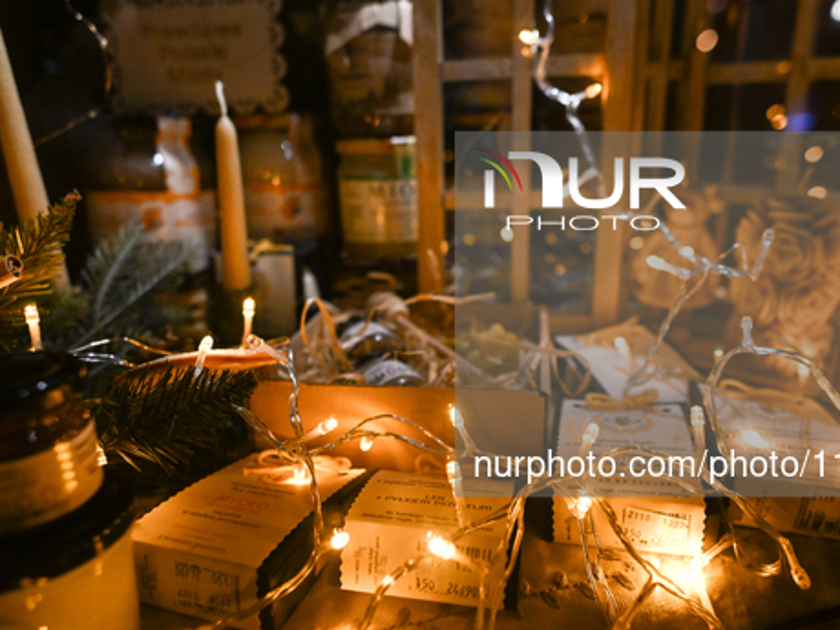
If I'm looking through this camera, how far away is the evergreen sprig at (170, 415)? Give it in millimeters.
about 353 millimeters
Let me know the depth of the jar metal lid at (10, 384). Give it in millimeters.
about 248 millimeters
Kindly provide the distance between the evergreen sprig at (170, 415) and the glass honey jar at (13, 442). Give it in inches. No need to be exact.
about 4 inches
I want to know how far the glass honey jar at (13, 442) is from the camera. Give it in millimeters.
about 248 millimeters
